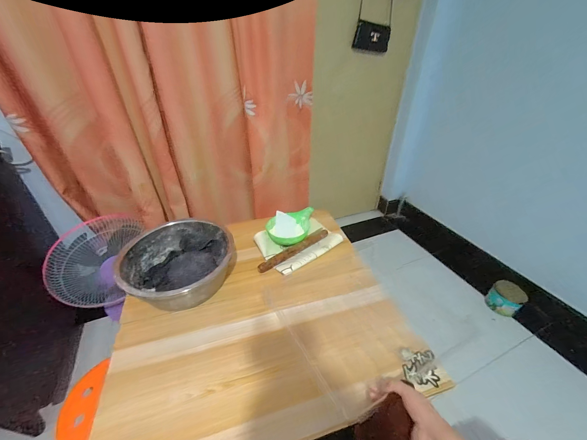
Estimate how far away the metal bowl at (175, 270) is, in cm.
71.6
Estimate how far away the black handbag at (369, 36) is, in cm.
135.8
